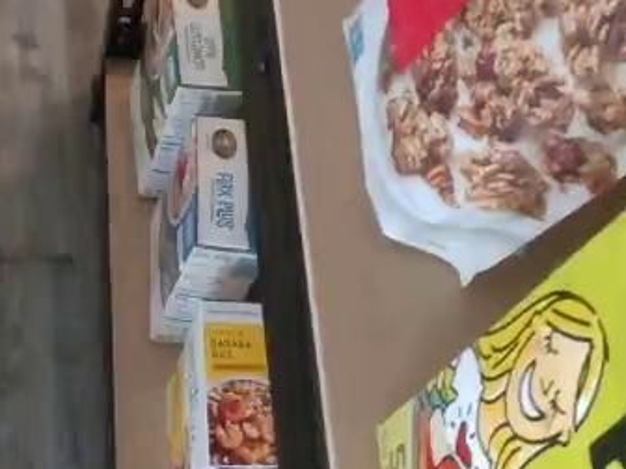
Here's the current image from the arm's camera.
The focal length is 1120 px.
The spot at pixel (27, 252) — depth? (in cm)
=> 111.2 centimetres or so.
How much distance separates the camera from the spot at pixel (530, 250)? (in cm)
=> About 40.8 centimetres.
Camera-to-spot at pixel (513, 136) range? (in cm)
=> The spot at pixel (513, 136) sits about 33.9 centimetres away.
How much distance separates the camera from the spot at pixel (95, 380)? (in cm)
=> About 106.8 centimetres.
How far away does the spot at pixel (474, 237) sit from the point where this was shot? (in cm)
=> It's roughly 37.7 centimetres from the lens.
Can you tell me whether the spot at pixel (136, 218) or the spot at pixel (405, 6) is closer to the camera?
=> Pretty sure it's the spot at pixel (405, 6).
